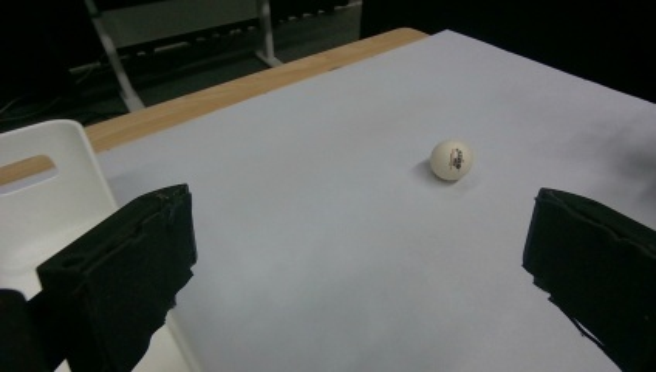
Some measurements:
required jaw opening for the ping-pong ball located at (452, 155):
1.6 inches
